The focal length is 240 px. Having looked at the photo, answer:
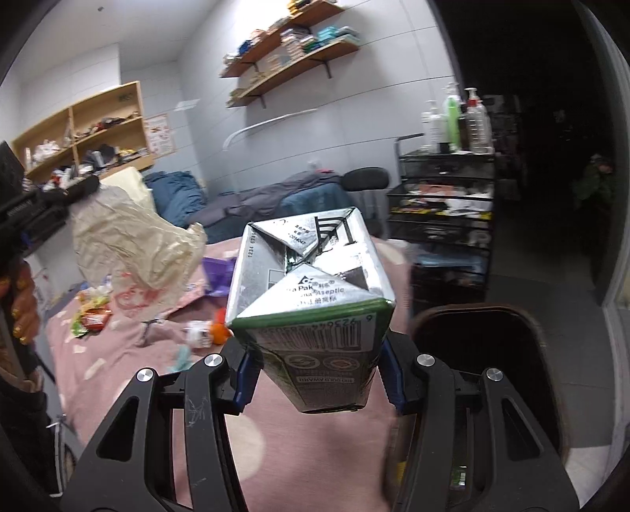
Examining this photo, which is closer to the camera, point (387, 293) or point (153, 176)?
point (387, 293)

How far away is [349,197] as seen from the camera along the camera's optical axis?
1.453 m

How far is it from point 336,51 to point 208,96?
5.876 feet

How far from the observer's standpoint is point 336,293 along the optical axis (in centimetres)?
6.8

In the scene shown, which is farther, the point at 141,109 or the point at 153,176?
the point at 153,176

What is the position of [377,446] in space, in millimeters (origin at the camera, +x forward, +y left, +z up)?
(166, -54, -176)

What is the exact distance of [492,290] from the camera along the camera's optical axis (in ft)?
3.863

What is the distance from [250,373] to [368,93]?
1.459 metres

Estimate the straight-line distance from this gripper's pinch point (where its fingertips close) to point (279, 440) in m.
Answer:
0.121

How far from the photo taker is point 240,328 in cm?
6.6

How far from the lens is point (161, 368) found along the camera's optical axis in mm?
249

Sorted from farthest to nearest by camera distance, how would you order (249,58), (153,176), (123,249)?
(153,176) → (249,58) → (123,249)

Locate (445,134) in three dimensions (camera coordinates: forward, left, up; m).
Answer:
(0.725, -0.465, 0.440)

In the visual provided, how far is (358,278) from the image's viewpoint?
0.071 meters

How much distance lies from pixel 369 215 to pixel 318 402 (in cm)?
140.6

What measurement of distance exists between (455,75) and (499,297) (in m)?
1.216

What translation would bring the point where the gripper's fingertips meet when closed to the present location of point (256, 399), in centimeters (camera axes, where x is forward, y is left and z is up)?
(6.3, 6.0, -9.8)

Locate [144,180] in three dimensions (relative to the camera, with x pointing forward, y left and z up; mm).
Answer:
(2195, 2044, 860)

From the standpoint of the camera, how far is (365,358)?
8.2 cm

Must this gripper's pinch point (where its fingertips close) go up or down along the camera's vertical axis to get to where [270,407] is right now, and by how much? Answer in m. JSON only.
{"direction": "down", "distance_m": 0.100}

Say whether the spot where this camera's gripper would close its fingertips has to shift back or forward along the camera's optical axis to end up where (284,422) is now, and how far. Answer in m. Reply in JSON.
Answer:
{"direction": "forward", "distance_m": 0.039}

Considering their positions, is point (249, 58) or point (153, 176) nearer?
point (249, 58)

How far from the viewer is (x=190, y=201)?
6.517ft

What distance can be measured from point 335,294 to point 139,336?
462 millimetres

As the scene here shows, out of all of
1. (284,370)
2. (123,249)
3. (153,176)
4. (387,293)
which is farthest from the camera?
(153,176)

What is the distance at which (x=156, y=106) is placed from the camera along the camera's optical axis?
2226mm

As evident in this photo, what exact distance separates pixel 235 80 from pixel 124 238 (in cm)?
227.7
